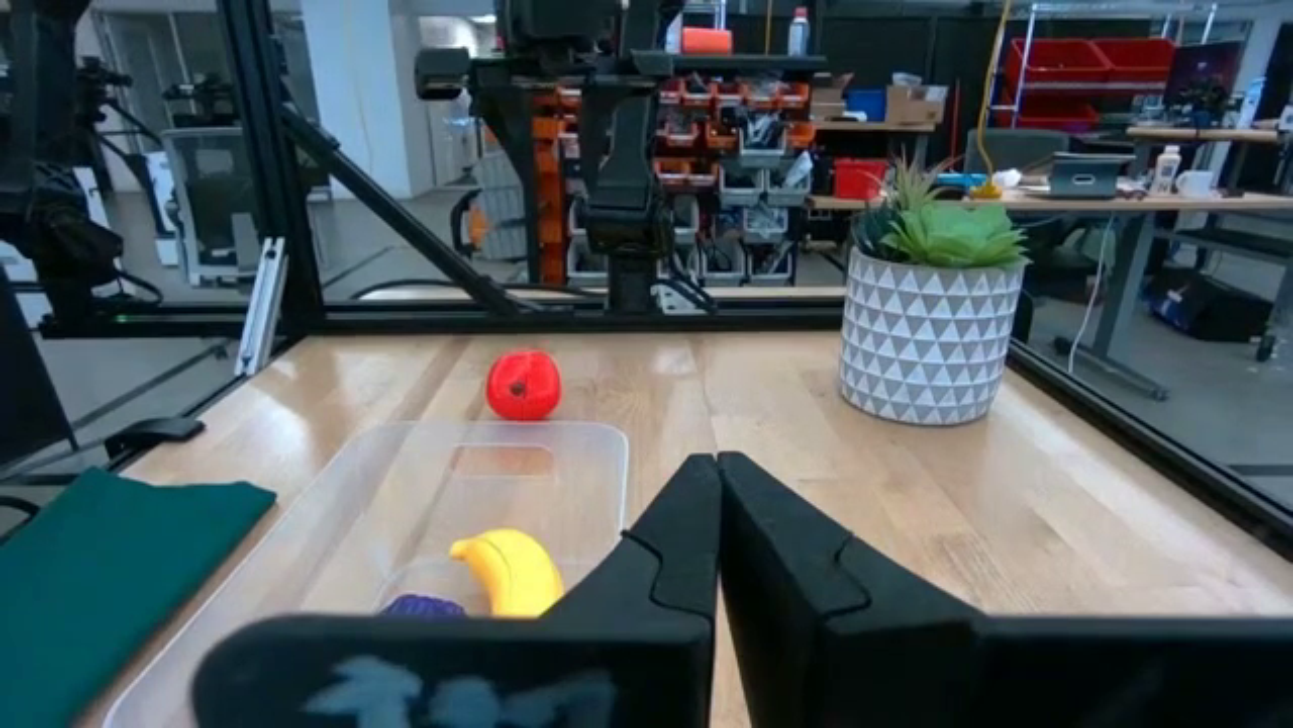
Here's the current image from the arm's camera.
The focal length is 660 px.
Query: Next: the banana seen at (510,563) or the potted plant seen at (936,255), which is closer to the camera?
A: the banana
B: the potted plant
Result: A
Query: Tell me the actual length of the potted plant seen at (936,255).
A: 10 centimeters
B: 17 centimeters
Result: B
Query: I'm wondering whether the potted plant seen at (936,255) is less wide than 25 centimeters.
A: Yes
B: No
Result: A
